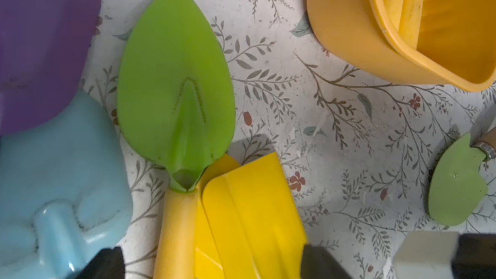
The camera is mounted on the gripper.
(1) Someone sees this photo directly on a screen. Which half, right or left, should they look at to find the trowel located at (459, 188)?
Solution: right
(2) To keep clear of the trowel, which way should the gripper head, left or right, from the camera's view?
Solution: left
